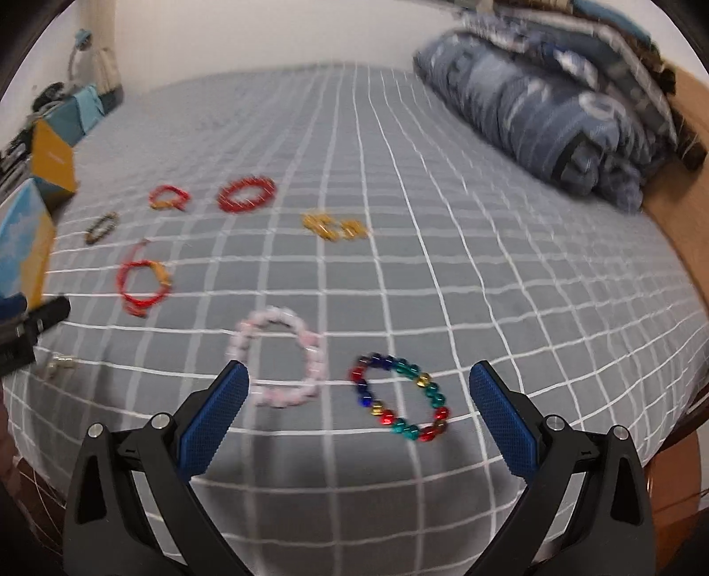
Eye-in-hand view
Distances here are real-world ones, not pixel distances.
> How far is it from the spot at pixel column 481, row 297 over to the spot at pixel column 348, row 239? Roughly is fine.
14 cm
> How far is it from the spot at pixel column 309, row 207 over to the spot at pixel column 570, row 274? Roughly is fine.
32 cm
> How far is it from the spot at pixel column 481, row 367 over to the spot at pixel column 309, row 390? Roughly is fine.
11 cm
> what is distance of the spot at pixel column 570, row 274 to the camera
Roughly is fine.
26 cm
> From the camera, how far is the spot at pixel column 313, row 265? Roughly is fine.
24 cm
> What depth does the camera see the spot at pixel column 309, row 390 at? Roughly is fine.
16 cm
